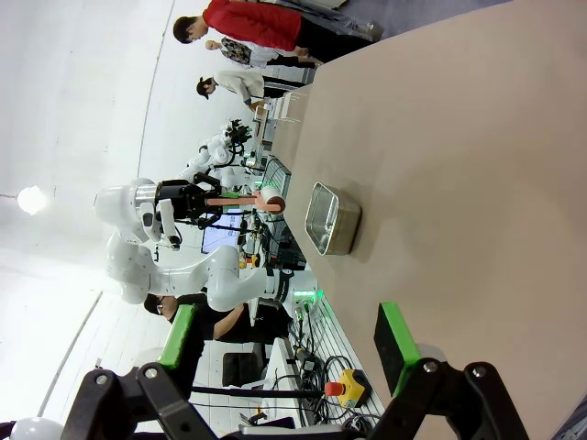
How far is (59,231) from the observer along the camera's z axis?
11.542ft

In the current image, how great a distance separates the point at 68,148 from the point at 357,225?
3.967 m

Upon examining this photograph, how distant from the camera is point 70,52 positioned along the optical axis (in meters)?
2.910

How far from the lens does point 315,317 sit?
1193 mm

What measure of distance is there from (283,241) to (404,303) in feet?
6.213

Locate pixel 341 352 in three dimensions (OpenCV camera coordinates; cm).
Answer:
(14.1, 37.8, 94.6)

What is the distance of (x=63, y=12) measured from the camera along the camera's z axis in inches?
106.58

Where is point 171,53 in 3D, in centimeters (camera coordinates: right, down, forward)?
(-138.9, -196.3, 324.1)

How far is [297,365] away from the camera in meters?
1.218

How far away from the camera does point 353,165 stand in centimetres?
72.4

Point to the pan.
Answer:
[329,217]

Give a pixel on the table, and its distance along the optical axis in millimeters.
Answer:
[459, 182], 389 millimeters

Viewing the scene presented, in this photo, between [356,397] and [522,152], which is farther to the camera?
[356,397]

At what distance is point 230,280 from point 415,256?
2.547 ft

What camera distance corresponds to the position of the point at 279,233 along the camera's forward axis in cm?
231.1

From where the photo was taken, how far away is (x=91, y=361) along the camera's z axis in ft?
8.197

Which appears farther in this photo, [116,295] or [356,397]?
[116,295]

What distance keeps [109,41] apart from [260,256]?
3077 millimetres

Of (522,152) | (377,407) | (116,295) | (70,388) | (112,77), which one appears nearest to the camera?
(522,152)
